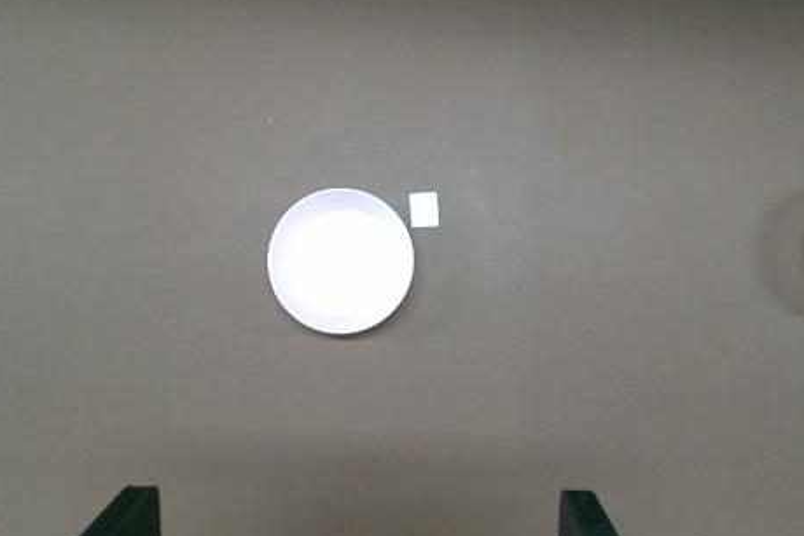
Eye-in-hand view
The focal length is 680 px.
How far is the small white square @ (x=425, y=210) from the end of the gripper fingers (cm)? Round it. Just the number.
44
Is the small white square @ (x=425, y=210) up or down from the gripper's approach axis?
up
